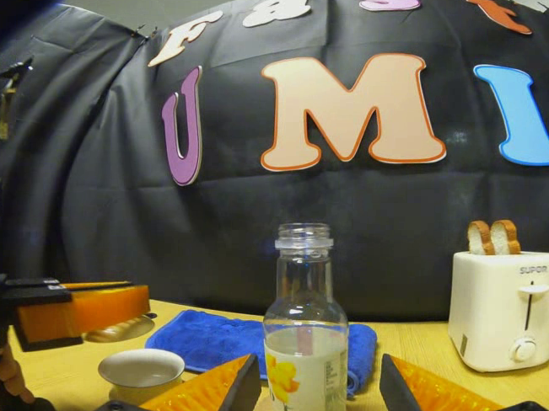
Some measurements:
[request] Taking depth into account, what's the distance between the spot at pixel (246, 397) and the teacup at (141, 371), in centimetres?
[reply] Roughly 20.5 cm in a straight line.
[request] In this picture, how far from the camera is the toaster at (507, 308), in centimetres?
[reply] It's about 18.5 cm away.
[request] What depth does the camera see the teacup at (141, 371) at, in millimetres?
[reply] Its depth is about 217 mm.
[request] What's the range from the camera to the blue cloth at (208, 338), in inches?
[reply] 13.9 in from the camera.
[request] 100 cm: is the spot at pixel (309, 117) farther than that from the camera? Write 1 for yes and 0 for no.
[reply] 0
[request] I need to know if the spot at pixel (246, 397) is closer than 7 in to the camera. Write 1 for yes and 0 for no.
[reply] 1
